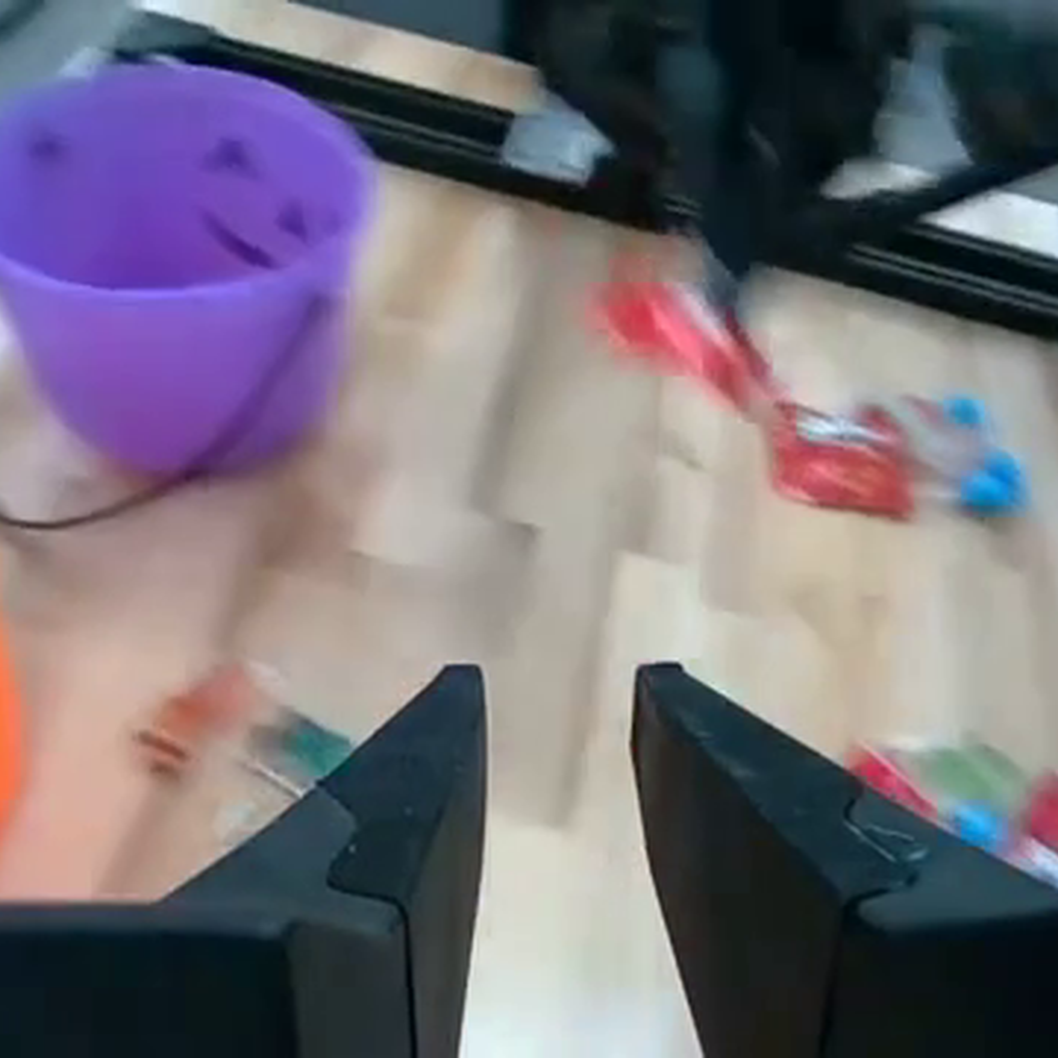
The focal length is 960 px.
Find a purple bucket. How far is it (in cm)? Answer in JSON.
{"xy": [151, 195], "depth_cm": 49.7}
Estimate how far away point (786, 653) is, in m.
0.472
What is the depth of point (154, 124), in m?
0.474
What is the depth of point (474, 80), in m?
0.740
